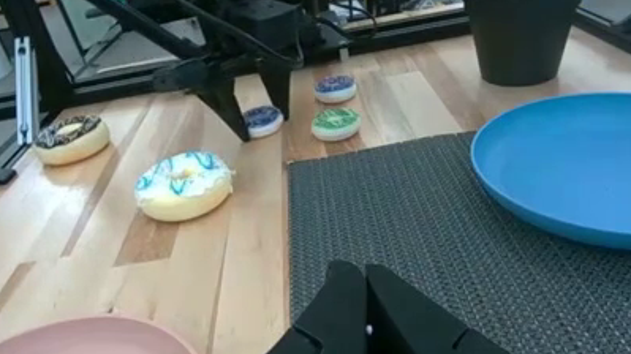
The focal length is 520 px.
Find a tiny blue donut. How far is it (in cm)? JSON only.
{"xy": [337, 87], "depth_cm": 59.0}
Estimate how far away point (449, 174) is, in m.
0.430
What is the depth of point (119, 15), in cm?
71.1
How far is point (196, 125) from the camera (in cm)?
61.4
